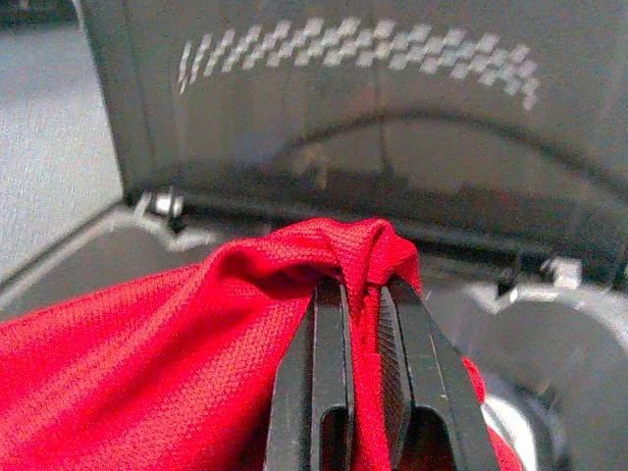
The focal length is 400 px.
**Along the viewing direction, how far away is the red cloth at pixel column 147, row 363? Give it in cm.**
8.4

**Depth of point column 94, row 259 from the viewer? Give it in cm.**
35.9

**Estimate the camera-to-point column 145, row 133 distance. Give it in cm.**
34.4

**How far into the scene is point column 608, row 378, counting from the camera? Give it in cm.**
22.9

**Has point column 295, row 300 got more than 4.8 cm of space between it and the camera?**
Yes.

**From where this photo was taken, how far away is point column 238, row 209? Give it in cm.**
35.0

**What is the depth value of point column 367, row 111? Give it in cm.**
28.7

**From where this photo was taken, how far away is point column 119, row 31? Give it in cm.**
30.8

